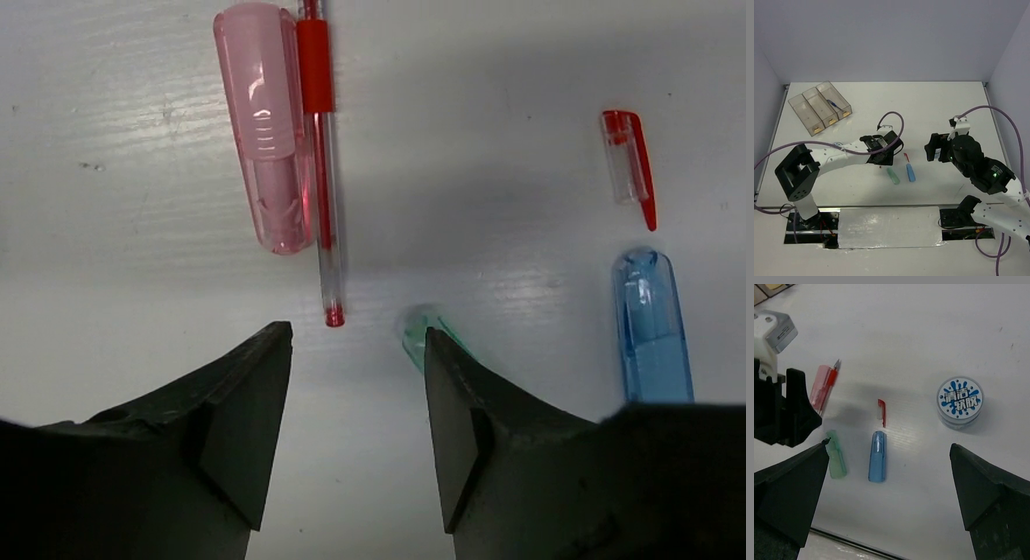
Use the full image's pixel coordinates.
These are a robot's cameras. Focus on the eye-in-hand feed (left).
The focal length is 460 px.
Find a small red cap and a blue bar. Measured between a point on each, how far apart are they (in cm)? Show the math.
Small red cap: at (630, 162), depth ≈ 17.3 cm
Blue bar: at (651, 327), depth ≈ 18.6 cm
Difference across the image ≈ 6.6 cm
Depth difference = 18.6 - 17.3 = 1.3 cm
Straight-line distance = sqrt(difference across the image^2 + depth difference^2) = sqrt(6.6^2 + 1.3^2) = 6.7 cm
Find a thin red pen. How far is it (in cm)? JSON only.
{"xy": [321, 176], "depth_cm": 17.2}
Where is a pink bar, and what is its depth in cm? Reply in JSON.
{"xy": [264, 127], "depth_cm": 15.9}
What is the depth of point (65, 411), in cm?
21.2
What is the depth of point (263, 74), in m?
0.152
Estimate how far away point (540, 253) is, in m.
0.186
